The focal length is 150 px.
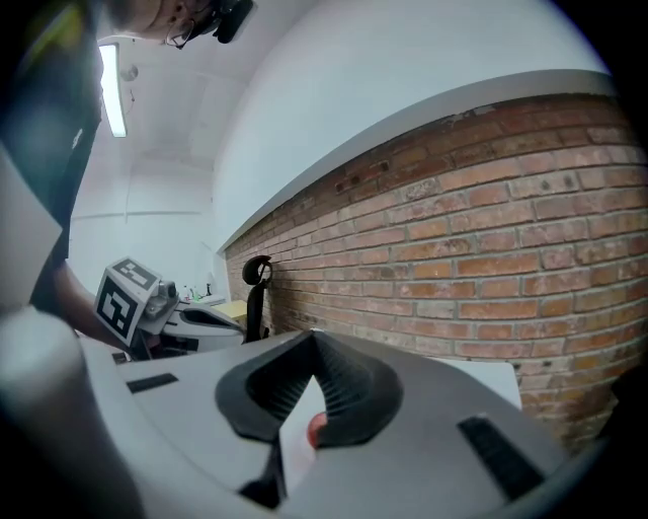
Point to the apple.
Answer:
(313, 430)

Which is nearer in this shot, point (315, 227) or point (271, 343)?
point (271, 343)

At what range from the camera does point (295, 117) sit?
513 millimetres

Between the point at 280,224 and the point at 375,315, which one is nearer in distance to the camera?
the point at 375,315

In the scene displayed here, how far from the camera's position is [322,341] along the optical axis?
0.095 meters

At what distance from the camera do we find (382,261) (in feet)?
1.564

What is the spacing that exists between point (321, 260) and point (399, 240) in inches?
13.31

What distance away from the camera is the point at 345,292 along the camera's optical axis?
58.9cm

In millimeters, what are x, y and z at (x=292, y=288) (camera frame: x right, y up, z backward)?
(-178, -162, -843)

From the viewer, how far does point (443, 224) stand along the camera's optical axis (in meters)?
0.342

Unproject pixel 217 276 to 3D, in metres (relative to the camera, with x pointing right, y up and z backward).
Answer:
(-1.542, -0.241, -1.960)

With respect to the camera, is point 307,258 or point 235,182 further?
point 235,182

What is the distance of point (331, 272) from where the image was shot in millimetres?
632

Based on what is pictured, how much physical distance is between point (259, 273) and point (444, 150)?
0.988 m

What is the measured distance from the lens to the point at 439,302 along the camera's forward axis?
35.9 centimetres

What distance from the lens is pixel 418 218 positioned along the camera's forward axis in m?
0.387

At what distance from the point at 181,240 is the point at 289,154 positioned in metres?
2.186

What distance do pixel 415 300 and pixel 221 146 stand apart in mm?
2720
